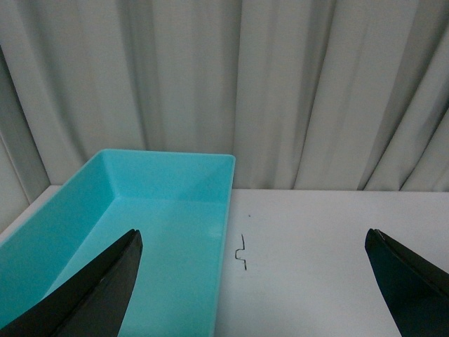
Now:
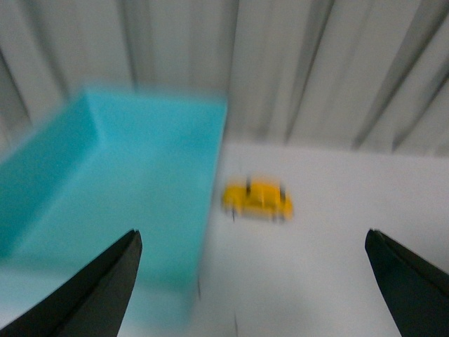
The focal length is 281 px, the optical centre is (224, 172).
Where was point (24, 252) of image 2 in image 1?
out of view
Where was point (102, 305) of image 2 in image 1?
on the gripper
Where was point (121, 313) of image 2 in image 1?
on the gripper
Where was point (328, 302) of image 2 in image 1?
out of view
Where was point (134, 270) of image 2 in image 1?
on the gripper
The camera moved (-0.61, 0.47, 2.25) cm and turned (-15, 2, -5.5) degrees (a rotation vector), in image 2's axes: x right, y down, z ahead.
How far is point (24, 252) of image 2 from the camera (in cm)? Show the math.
In image 1: out of view, so can't triangulate
Depth ≈ 33.0 cm
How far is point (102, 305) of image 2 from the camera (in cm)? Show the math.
In image 1: it moves with the camera, so can't triangulate
Depth ≈ 7.5 cm
